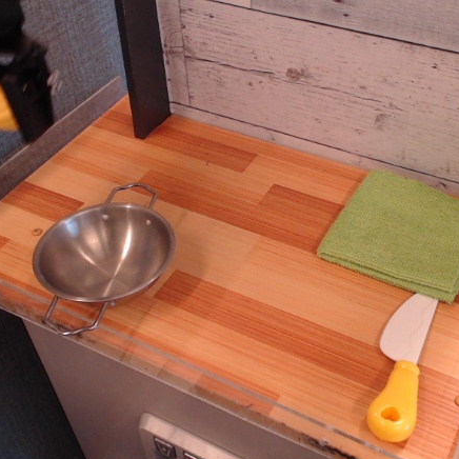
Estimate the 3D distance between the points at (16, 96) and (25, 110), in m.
0.010
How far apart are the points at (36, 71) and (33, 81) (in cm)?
0.7
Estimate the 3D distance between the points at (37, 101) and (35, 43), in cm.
4.5
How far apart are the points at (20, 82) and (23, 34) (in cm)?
3.0
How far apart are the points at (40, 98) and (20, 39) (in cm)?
4.3
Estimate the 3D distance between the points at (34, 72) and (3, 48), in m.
0.022
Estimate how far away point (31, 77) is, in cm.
38.2
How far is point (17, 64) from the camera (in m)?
0.379
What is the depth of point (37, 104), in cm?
40.9
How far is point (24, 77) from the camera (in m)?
0.381
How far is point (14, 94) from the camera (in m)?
0.381
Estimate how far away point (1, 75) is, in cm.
38.9
